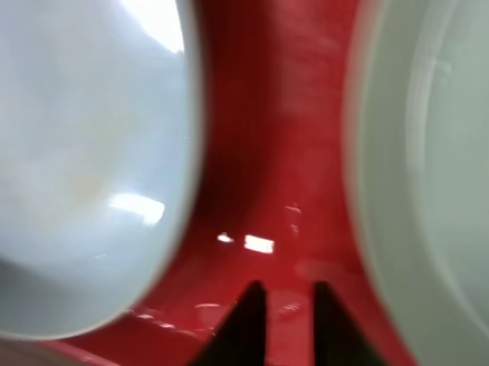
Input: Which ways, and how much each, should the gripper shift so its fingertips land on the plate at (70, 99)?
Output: 2.7 inches left; 1.7 inches up; 1.5 inches forward
